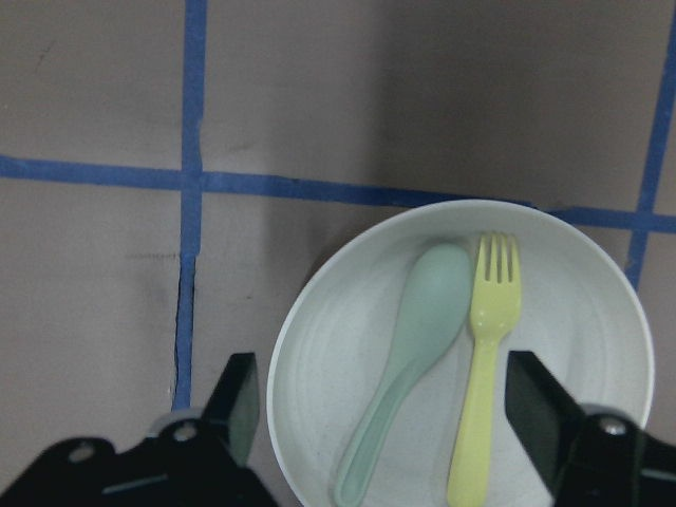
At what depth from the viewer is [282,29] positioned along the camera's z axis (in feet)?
0.77

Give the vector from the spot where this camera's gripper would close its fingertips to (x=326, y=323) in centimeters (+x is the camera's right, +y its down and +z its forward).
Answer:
(-2.2, -0.2, 9.4)

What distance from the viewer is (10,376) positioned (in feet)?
0.83

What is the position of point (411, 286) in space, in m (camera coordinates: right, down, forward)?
(0.033, 0.018, 0.251)

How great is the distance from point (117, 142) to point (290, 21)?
0.329 feet

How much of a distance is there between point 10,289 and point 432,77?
0.23 m

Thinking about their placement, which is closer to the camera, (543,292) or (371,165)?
(371,165)

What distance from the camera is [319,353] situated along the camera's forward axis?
0.837 feet

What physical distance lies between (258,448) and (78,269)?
0.442ft

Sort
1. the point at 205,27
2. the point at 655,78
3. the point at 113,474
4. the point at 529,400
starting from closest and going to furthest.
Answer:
the point at 113,474 → the point at 529,400 → the point at 205,27 → the point at 655,78

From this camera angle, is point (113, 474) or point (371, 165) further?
point (371, 165)

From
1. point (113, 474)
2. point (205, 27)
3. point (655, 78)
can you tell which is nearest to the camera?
point (113, 474)

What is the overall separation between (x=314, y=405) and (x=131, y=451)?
16.2cm

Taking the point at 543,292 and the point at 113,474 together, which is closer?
the point at 113,474

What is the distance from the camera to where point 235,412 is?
4.69 inches

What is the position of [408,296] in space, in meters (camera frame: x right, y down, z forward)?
(0.031, 0.023, 0.252)

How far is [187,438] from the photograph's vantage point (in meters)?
0.10

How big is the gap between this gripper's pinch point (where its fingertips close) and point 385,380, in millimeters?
114

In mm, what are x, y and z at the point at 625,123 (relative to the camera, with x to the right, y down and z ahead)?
(145, -67, 256)

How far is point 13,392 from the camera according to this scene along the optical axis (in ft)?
0.84

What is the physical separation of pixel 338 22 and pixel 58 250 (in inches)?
6.93

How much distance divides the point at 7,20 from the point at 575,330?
1.056 ft

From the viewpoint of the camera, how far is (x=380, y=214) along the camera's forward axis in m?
0.26

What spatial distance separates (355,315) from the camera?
26.3cm

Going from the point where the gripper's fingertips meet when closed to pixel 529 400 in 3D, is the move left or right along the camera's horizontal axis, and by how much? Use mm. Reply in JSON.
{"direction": "right", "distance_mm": 36}

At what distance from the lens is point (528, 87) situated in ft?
0.81

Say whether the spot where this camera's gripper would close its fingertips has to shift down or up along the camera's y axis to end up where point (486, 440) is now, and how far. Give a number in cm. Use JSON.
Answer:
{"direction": "down", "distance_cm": 6.4}
